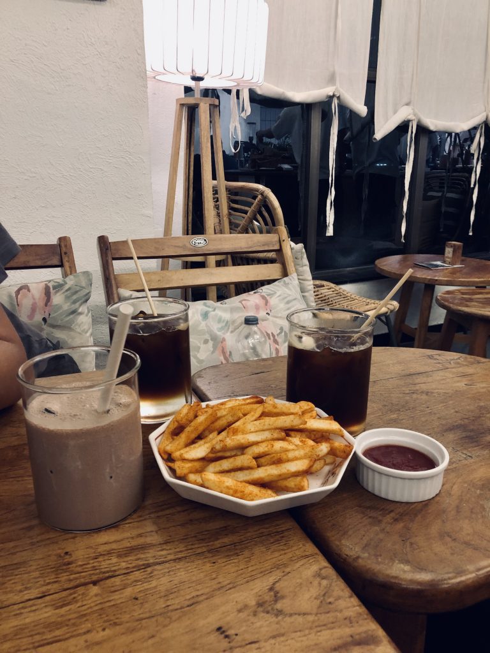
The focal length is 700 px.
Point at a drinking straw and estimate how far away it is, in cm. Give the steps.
Location: (115, 356)
Edge pixels: (102, 412), (127, 303)
Apparent span = √((127 - 102)² + (412 - 303)²) = 112 px
Real span ≈ 9.0 cm
Depth = focal length × real span / apparent span = 700 × 9.0 / 112 = 56.2 cm
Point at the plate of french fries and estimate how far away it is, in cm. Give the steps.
Location: (251, 454)
Edge pixels: (152, 447), (351, 456)
Apparent span = √((351 - 152)² + (456 - 447)²) = 199 px
Real span ≈ 18.4 cm
Depth = focal length × real span / apparent span = 700 × 18.4 / 199 = 64.7 cm
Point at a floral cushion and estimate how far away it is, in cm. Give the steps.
Location: (230, 321)
Edge pixels: (120, 298), (304, 303)
Apparent span = √((304 - 120)² + (303 - 298)²) = 184 px
Real span ≈ 34.8 cm
Depth = focal length × real span / apparent span = 700 × 34.8 / 184 = 132.4 cm
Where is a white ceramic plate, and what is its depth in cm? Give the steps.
Location: (261, 506)
Edge pixels: (164, 478), (337, 484)
Apparent span = √((337 - 164)² + (484 - 478)²) = 173 px
Real span ≈ 15.1 cm
Depth = focal length × real span / apparent span = 700 × 15.1 / 173 = 61.1 cm
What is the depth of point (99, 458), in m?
0.59
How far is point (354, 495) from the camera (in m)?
0.67
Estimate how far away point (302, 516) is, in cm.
63.9
